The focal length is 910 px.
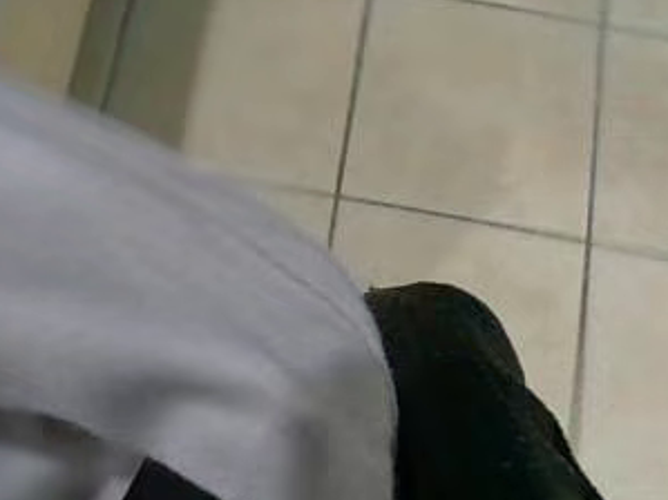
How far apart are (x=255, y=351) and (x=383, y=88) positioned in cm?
67.9

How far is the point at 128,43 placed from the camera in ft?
2.374

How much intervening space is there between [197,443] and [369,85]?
2.239 ft

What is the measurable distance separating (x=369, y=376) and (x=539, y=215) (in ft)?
2.156

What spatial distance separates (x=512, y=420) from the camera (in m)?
0.063

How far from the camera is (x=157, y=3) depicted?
0.739 meters

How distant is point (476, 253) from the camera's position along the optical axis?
685mm

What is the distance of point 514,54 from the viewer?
29.48 inches

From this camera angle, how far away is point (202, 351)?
65 millimetres

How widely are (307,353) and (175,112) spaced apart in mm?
663

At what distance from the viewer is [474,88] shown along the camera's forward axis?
73.4 centimetres

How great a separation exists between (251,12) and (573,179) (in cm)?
29.3

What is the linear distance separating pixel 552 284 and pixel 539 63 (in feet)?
0.626

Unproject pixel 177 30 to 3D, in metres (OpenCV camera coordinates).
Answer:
(-0.130, -0.181, 0.732)

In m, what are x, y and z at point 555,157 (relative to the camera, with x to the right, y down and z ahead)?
(0.173, -0.073, 0.721)

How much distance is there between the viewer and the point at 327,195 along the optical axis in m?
0.688

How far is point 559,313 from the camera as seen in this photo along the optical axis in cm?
67.5

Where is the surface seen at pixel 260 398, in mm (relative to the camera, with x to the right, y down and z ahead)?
(-5, 10, 61)
